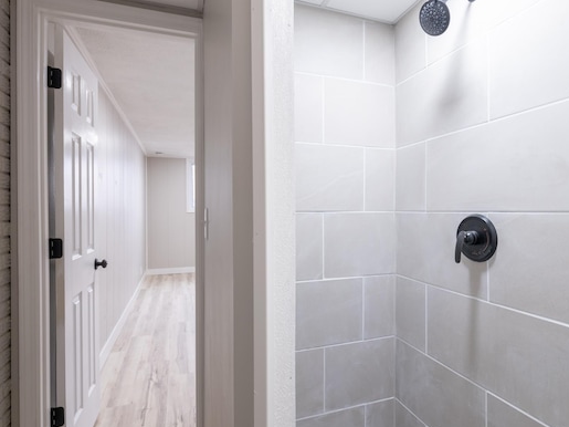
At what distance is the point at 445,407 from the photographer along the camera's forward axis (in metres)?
1.24

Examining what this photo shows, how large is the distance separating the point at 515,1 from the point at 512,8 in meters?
0.02

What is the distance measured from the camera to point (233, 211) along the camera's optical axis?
1.76 ft

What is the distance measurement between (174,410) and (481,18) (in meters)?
2.60

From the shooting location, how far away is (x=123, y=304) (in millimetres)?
3801

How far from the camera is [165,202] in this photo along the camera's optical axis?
6479 mm

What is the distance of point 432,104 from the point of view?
1.29 meters

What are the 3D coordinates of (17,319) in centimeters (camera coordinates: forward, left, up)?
(132, 107, -42)

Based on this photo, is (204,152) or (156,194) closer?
(204,152)

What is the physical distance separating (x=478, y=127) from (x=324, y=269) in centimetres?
79

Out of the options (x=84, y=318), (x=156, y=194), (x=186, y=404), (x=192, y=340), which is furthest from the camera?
(x=156, y=194)

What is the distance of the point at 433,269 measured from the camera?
1295mm

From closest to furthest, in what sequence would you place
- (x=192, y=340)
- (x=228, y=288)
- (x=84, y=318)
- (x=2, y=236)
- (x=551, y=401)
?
(x=228, y=288), (x=551, y=401), (x=2, y=236), (x=84, y=318), (x=192, y=340)

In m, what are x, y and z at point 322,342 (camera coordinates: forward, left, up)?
(1.38, -0.16, -0.55)

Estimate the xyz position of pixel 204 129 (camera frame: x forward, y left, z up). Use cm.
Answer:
(142, 35, 37)

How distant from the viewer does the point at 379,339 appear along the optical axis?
1477 millimetres

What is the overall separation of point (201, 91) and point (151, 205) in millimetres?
5384

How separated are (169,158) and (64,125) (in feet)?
17.3

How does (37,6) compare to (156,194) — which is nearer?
(37,6)

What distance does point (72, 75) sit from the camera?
164 cm

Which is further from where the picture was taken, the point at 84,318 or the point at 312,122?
the point at 84,318

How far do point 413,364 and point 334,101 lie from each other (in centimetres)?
120

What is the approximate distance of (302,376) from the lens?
4.45 ft
